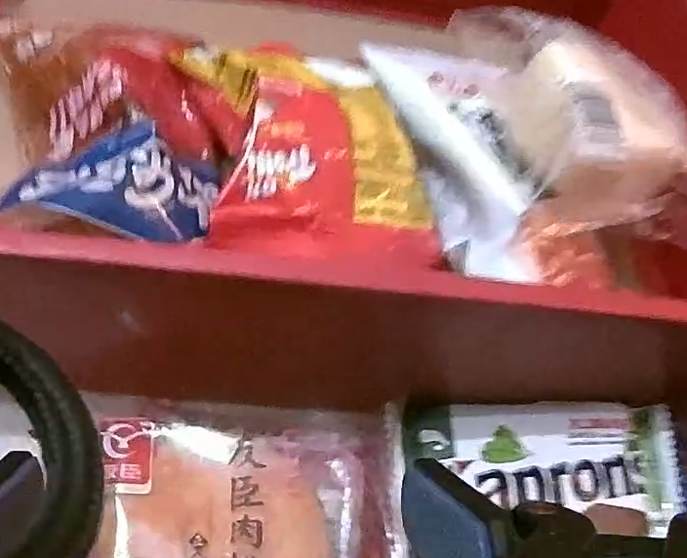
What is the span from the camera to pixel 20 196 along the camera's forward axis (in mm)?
174

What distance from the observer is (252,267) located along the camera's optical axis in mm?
136

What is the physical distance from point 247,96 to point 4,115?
0.085 metres

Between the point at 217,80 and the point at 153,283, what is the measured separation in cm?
10.3

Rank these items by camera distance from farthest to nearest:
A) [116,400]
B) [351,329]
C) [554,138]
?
[554,138]
[116,400]
[351,329]

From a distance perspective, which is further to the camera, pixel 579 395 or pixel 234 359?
pixel 579 395

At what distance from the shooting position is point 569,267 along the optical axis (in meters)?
0.209

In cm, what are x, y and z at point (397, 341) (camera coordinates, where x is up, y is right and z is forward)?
(-1.4, 1.2, 16.2)

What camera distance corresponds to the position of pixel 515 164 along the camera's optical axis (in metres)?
0.228

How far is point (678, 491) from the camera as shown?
18.9cm

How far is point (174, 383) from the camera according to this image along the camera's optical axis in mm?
178

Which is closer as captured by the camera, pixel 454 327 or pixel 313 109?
pixel 454 327

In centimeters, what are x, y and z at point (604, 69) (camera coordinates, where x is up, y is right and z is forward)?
(6.7, 8.6, 22.0)

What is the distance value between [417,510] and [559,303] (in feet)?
0.180

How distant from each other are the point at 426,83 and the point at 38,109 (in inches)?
5.16

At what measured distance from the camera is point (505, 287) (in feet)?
0.492

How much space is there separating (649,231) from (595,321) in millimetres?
81

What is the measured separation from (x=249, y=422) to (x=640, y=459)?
0.365 ft

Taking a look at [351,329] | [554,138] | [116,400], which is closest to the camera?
[351,329]

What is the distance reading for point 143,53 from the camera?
0.712 feet

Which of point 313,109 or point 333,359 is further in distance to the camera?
point 313,109

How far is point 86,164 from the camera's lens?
0.621 feet

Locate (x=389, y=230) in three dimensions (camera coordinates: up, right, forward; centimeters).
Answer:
(1.4, 1.4, 21.4)
